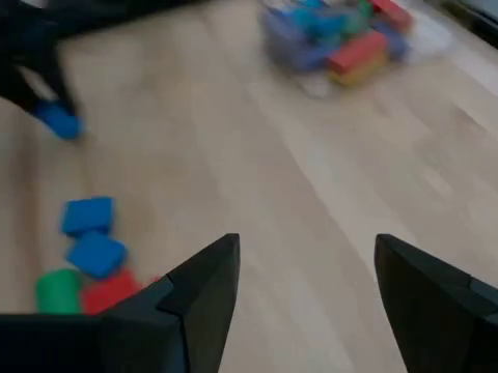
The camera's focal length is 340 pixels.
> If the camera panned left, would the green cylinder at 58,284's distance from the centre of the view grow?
no
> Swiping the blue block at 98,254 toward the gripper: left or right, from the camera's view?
right
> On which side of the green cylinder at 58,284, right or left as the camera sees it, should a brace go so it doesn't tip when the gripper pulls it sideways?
right
